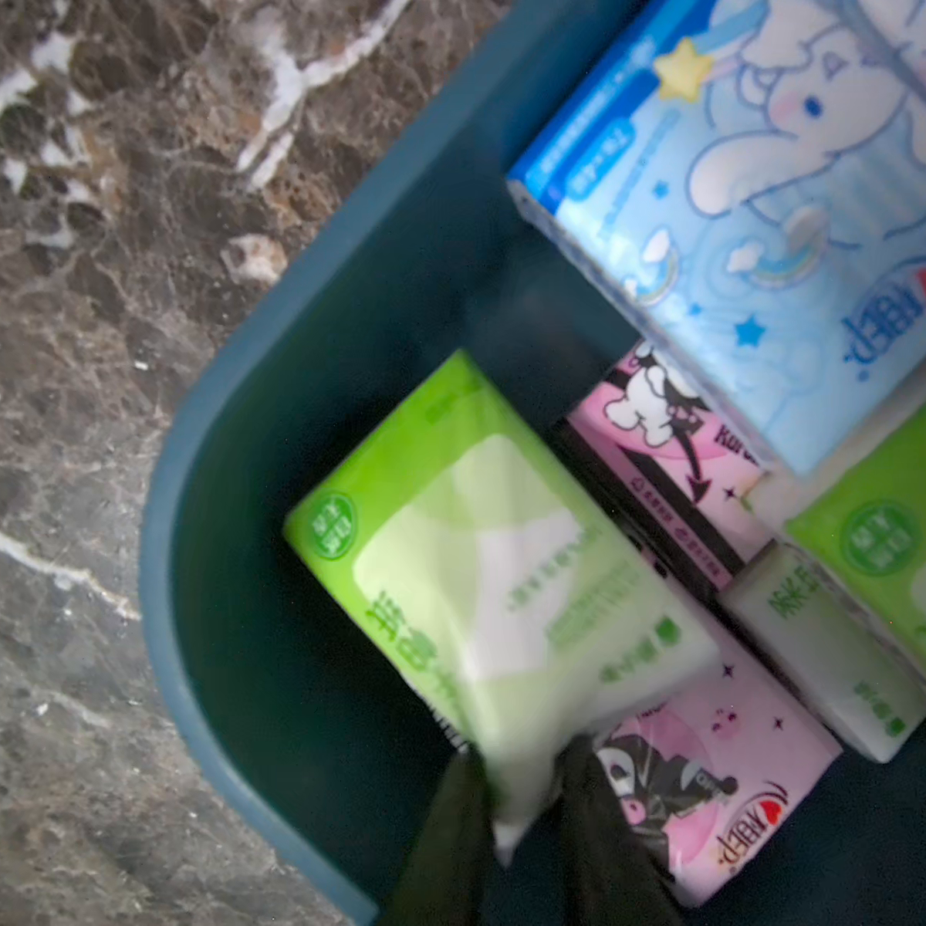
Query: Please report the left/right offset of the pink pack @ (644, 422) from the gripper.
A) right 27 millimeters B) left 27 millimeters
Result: A
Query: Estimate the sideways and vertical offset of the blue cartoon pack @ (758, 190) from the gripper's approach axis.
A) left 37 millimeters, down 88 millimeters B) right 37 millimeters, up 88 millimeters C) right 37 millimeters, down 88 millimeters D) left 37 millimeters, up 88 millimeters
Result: B
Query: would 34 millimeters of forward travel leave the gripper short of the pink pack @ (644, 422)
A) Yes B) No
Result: A
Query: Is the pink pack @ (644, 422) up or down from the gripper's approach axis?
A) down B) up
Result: B
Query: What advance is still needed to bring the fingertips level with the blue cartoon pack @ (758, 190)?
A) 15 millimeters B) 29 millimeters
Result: B
